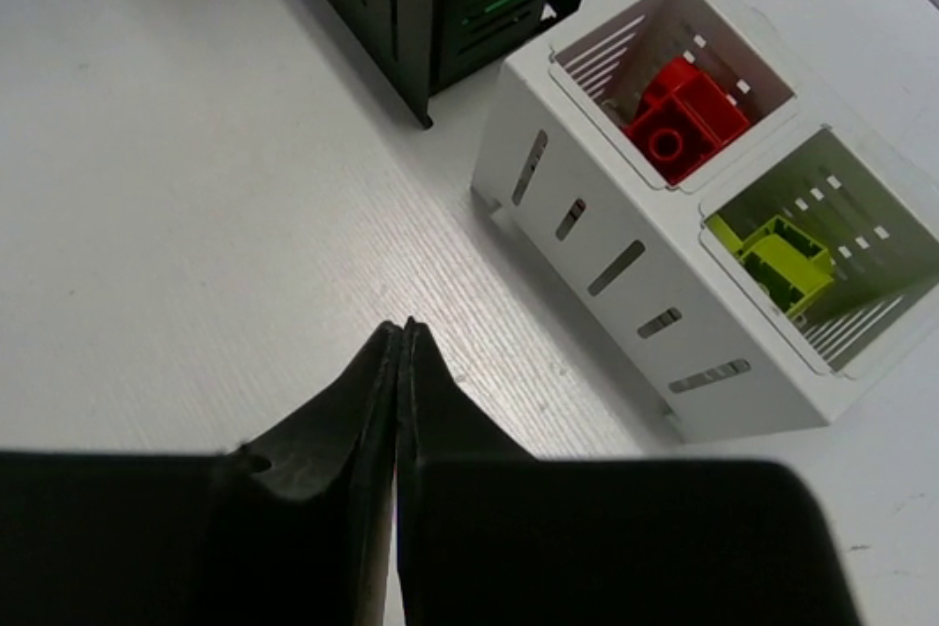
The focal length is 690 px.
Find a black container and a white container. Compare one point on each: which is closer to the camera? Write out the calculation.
Black container: pixel (438, 4), depth ≈ 32.1 cm
White container: pixel (736, 367), depth ≈ 27.8 cm
Compare the depths: 27.8 < 32.1
Closer to the camera: white container
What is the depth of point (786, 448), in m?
0.372
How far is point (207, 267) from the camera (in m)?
0.389
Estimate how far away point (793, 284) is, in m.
0.289
